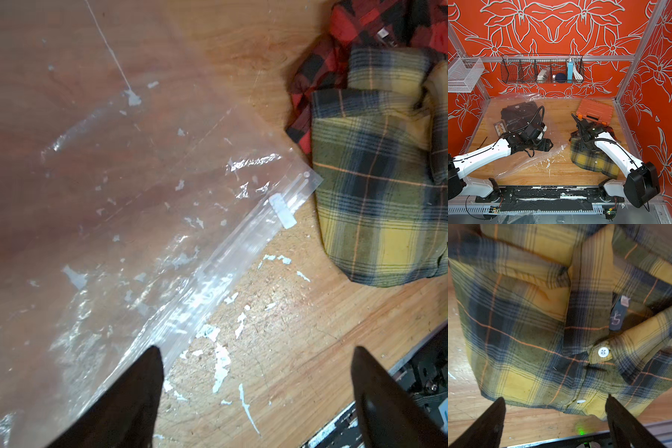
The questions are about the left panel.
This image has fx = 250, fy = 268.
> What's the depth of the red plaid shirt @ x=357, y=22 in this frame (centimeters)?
25 cm.
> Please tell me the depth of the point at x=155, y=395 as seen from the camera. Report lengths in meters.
0.09 m.
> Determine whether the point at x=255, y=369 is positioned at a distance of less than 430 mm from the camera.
Yes.
